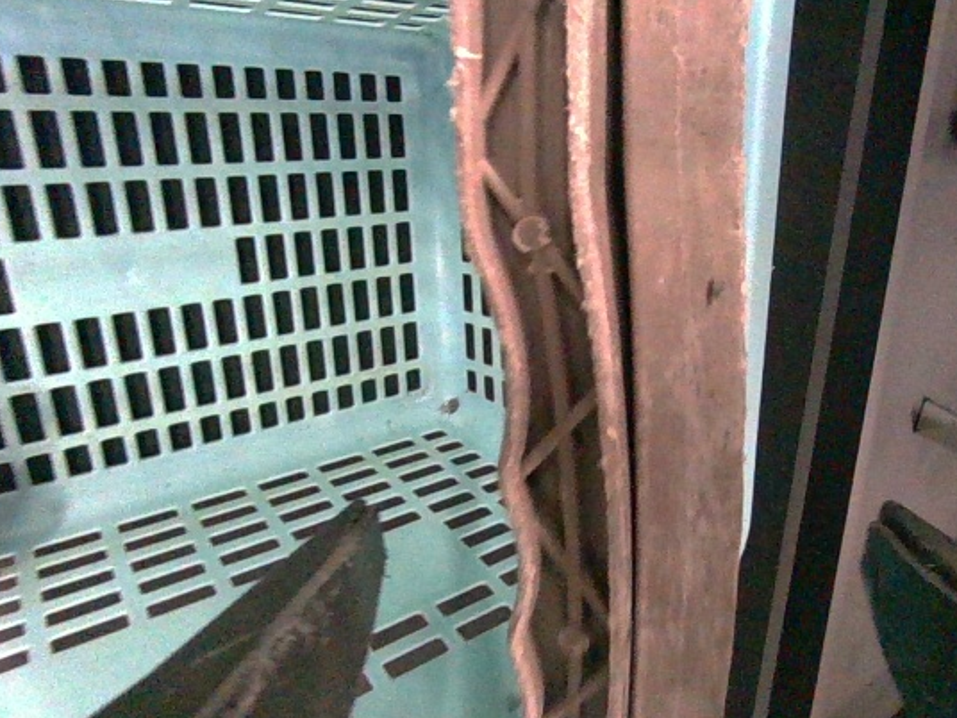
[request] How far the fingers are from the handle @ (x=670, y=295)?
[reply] 3.7 centimeters
